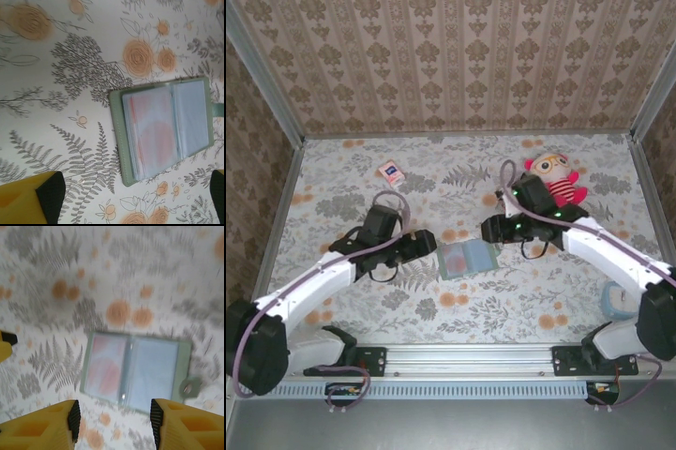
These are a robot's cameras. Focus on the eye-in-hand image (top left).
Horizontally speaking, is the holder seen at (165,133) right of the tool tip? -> Yes
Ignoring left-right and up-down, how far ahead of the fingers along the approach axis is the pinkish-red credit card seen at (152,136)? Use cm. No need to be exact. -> 10 cm in the pointing direction.
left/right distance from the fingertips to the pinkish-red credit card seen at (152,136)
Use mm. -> Close to 18 mm to the right.
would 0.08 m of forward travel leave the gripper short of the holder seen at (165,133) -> Yes
